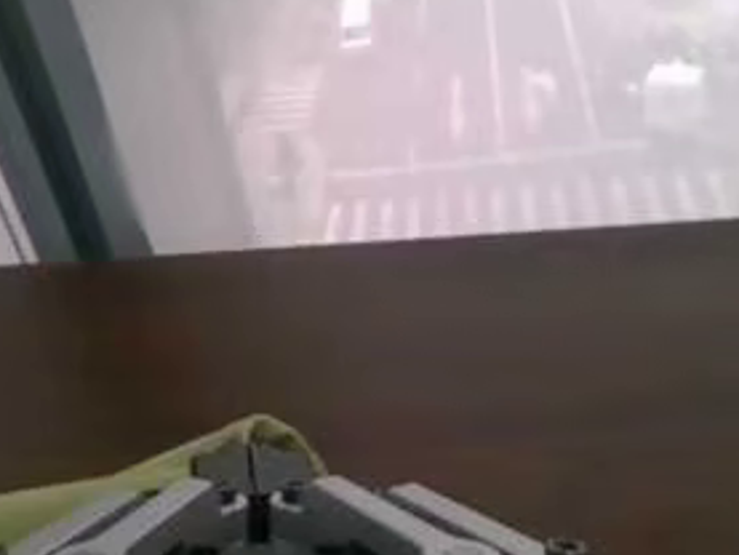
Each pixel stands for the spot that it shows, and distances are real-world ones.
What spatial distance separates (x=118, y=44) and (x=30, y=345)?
0.848 ft

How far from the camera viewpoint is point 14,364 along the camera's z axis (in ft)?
1.317

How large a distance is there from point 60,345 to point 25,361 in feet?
0.060

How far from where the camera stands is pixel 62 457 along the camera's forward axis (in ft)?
1.133

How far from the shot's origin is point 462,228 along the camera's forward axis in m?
0.648

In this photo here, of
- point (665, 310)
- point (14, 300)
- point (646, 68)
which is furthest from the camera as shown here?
point (646, 68)

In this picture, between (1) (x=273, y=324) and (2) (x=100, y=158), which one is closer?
(1) (x=273, y=324)

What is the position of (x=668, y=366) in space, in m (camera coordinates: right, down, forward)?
(0.106, 0.032, 0.347)

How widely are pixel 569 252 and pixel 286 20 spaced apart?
264mm

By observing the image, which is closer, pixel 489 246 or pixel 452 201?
pixel 489 246

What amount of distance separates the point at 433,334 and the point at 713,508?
123mm

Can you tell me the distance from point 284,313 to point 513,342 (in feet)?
0.334

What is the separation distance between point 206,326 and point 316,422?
87mm

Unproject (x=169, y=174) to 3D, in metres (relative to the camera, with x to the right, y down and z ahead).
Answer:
(-0.149, -0.076, 0.636)

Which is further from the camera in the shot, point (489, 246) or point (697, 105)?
point (697, 105)

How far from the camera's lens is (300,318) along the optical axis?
1.305ft

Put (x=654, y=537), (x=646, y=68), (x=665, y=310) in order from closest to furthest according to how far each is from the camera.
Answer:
1. (x=654, y=537)
2. (x=665, y=310)
3. (x=646, y=68)

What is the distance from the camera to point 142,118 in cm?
61.1

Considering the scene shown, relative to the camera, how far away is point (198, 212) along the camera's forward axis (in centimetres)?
65.1

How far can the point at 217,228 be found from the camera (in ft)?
2.158

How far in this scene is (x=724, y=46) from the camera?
1.848 feet

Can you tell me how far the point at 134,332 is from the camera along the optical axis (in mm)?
407

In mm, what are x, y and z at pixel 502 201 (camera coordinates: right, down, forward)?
(89, -53, 635)
